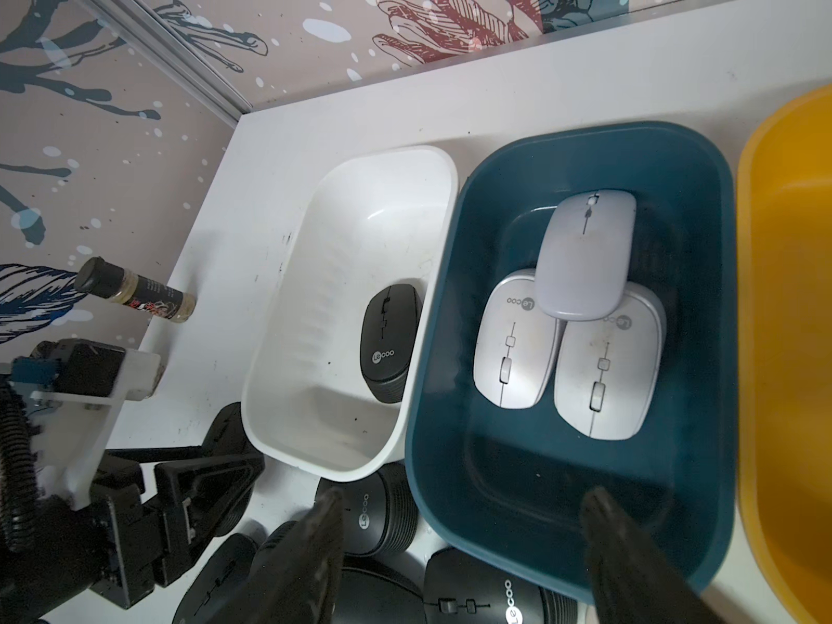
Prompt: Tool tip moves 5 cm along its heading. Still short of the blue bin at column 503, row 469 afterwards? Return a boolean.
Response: true

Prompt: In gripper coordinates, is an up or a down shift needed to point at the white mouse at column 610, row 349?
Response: down

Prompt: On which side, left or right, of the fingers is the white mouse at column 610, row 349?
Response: right

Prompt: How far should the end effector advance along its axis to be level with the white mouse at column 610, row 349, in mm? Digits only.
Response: 120

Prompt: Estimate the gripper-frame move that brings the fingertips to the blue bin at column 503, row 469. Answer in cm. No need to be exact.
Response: 3 to the right, 12 down and 11 forward

